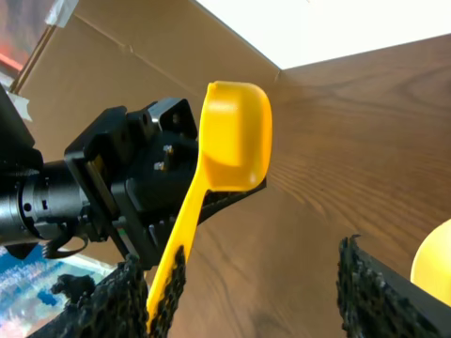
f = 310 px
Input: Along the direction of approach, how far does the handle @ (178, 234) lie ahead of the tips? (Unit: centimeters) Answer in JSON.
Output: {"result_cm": 1.5}
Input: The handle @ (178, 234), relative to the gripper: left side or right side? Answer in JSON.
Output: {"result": "left"}
